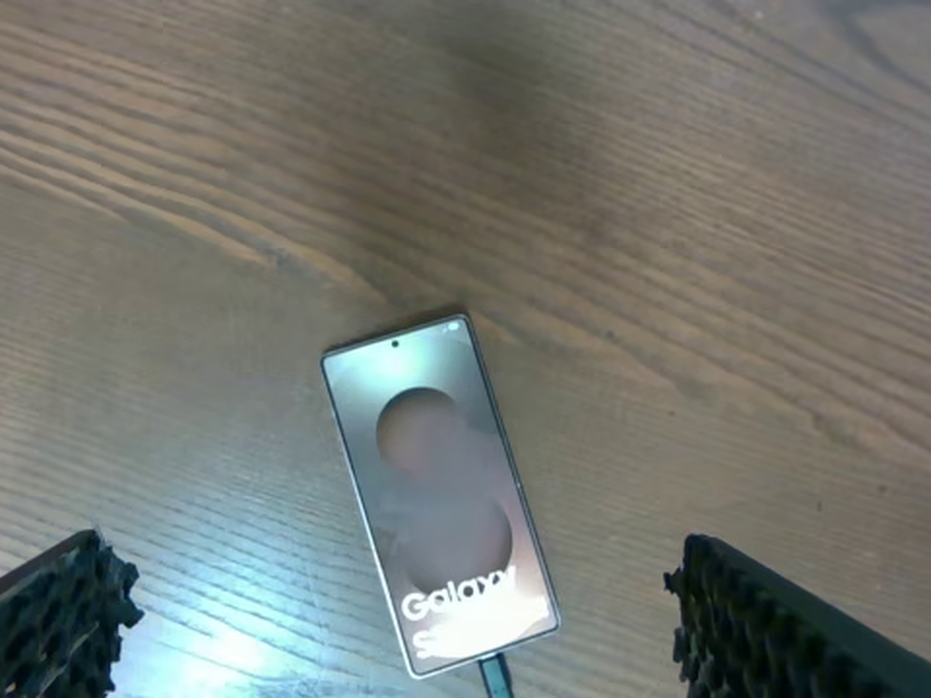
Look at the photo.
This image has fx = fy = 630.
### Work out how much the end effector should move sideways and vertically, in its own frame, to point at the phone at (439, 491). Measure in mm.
Move 12 mm right and 127 mm down.

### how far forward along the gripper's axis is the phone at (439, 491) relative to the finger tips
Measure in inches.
7.0 in or so.

